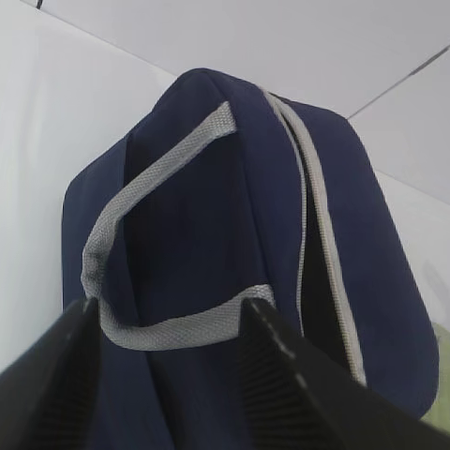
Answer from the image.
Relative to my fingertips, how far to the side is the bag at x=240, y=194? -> 0.035 m to the right
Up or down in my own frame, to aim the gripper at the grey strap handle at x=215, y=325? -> down
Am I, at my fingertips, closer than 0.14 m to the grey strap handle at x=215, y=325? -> yep
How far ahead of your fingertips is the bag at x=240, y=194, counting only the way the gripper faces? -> 0.115 m
